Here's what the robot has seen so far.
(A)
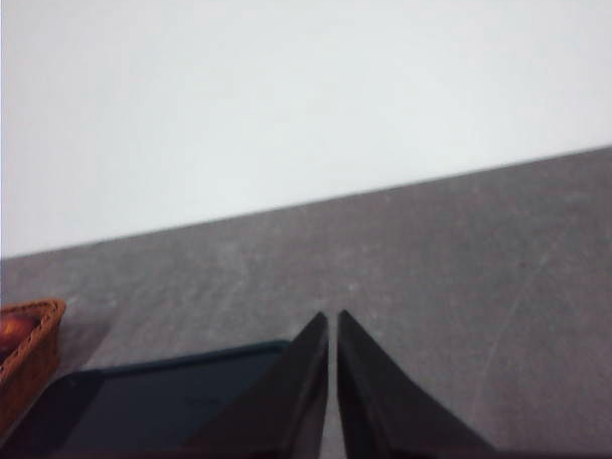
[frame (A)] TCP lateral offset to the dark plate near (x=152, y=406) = 16 centimeters to the left
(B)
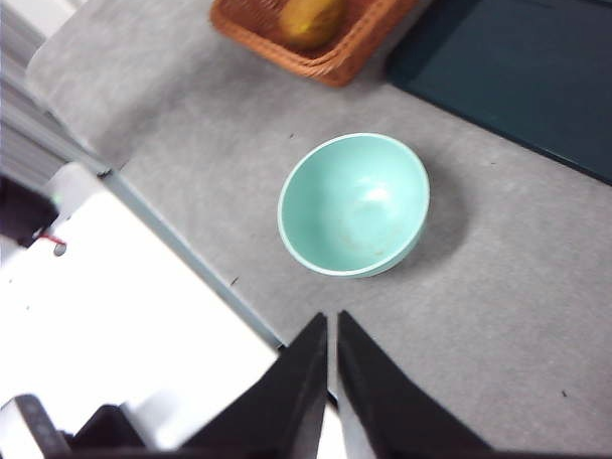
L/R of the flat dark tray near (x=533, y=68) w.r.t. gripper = right
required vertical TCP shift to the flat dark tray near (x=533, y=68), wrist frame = 5 centimeters up
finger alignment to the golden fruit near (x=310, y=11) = 2 centimeters to the left, 10 centimeters up
